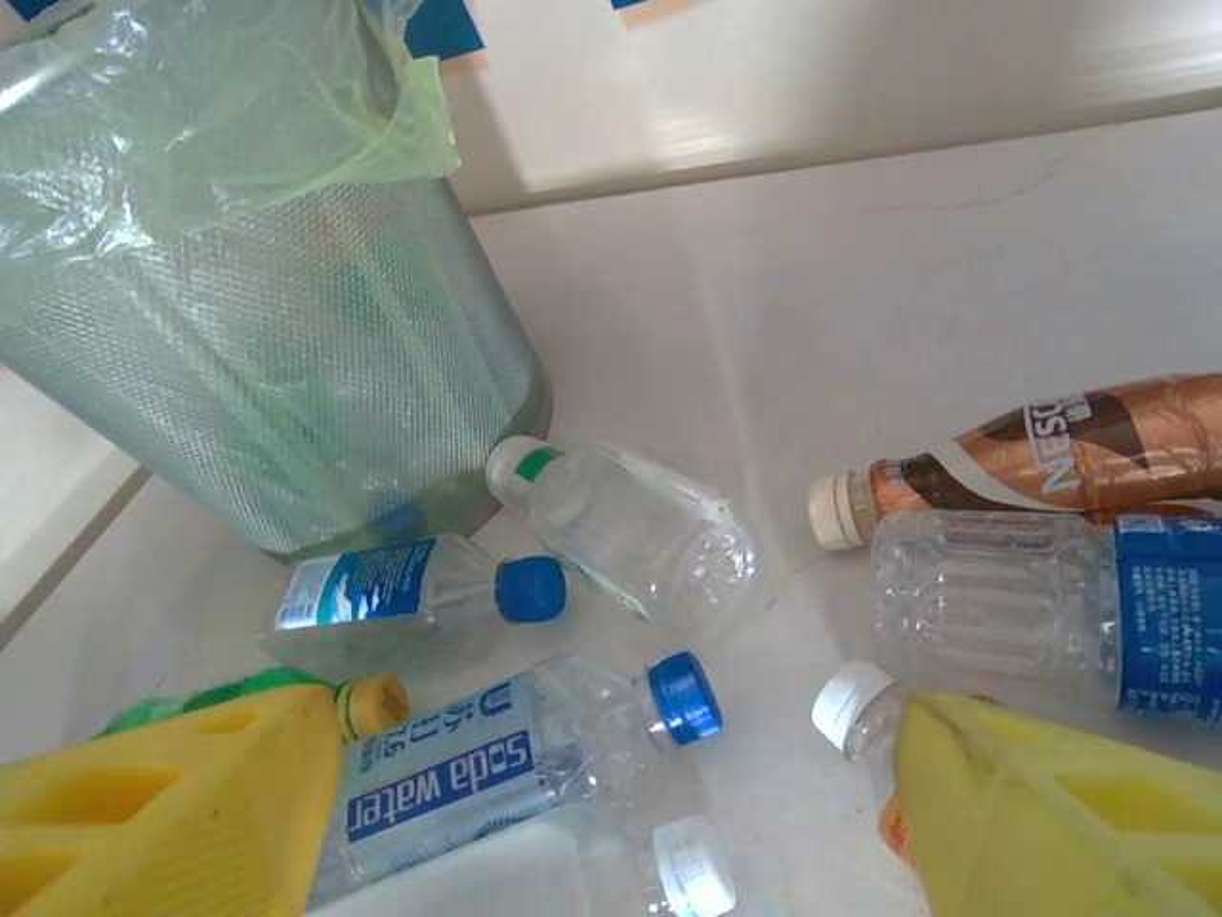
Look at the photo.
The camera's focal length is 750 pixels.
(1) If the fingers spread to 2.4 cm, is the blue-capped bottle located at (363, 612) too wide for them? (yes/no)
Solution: Yes
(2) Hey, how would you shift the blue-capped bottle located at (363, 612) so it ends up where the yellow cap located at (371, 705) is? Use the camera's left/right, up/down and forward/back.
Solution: Right by 1.1 cm, down by 3.6 cm and back by 2.3 cm
